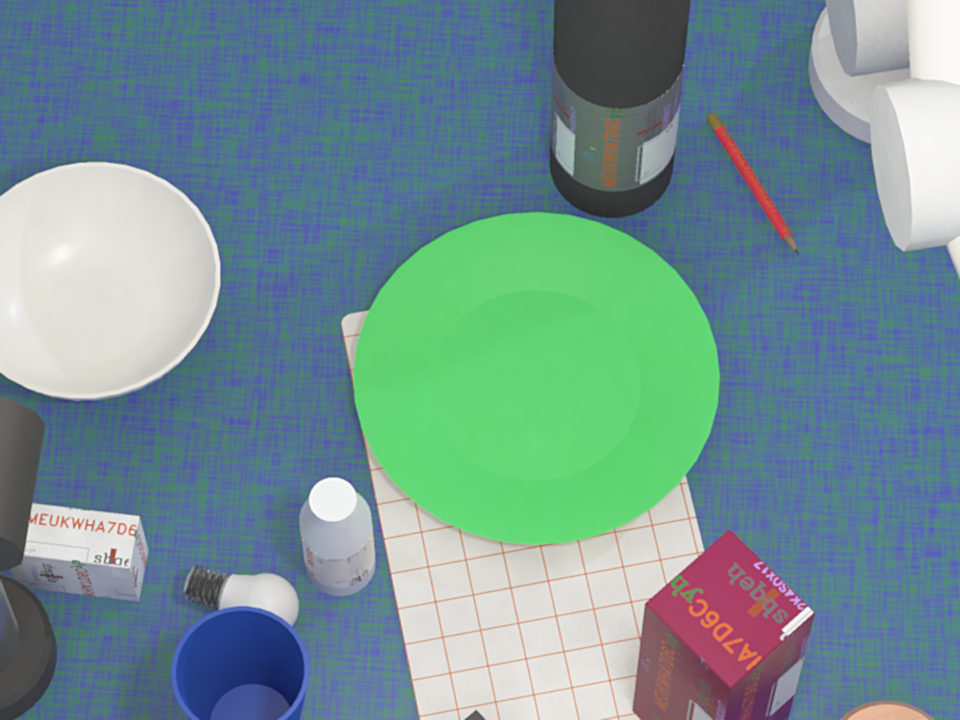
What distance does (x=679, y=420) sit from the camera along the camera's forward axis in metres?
2.173

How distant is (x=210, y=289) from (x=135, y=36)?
240mm

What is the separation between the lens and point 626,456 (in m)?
2.169

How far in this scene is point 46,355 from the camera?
220.6 centimetres

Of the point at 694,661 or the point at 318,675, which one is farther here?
the point at 318,675

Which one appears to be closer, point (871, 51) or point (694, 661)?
point (694, 661)

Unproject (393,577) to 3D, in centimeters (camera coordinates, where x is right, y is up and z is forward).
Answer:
(-5.8, -14.5, 214.0)

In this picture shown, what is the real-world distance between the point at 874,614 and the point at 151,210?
568mm

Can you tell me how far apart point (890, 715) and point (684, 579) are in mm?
219

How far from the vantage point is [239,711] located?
209.8 cm

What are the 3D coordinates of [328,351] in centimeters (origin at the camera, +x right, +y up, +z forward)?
(-10.4, 0.6, 221.3)

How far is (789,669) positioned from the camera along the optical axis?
1.982 m

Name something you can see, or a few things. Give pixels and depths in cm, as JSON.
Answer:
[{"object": "bottle", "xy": [337, 538], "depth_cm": 205.9}, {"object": "bulb", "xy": [242, 592], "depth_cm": 209.7}]

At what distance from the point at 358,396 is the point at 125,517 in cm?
18.7

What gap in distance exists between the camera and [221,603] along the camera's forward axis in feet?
6.899

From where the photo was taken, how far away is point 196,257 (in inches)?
86.91

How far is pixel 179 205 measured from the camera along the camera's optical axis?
2206 mm
